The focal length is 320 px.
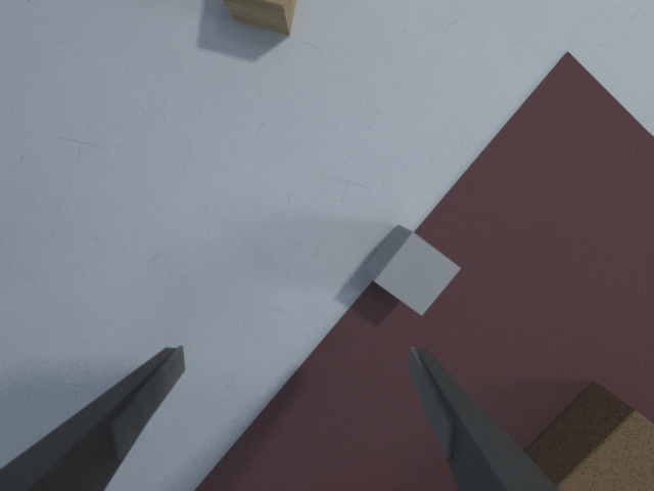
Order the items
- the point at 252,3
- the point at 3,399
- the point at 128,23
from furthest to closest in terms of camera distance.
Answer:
1. the point at 3,399
2. the point at 128,23
3. the point at 252,3

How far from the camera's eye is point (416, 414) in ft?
0.704

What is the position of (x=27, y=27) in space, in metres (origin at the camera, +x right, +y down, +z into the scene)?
(-0.158, -0.115, 0.171)

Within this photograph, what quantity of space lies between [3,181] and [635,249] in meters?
0.374

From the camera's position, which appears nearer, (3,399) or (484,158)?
(484,158)

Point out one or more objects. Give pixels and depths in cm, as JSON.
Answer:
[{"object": "block", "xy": [411, 269], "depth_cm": 16.4}]

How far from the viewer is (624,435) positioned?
186mm

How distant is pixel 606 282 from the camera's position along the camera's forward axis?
20.0cm

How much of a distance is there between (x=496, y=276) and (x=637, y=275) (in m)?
0.087

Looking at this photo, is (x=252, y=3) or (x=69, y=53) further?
(x=69, y=53)

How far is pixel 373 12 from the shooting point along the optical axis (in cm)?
17.2

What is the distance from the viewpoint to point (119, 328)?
0.202m

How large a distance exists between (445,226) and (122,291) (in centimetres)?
19.9

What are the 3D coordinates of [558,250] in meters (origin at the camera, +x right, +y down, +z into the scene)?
(0.140, 0.003, 0.195)

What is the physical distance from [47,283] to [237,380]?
12.9 cm

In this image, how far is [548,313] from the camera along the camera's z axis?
0.665 feet

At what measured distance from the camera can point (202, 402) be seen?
212mm

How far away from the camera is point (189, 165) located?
0.606 feet
